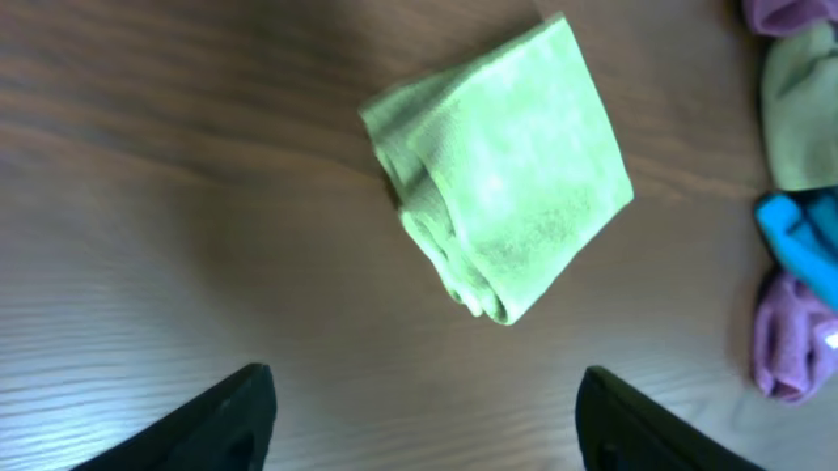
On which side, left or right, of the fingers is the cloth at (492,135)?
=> right
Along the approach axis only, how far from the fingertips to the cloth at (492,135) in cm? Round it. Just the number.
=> 15
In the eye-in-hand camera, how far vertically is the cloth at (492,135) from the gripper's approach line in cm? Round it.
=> 2 up
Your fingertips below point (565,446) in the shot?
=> no
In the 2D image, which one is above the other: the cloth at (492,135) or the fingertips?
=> the cloth at (492,135)
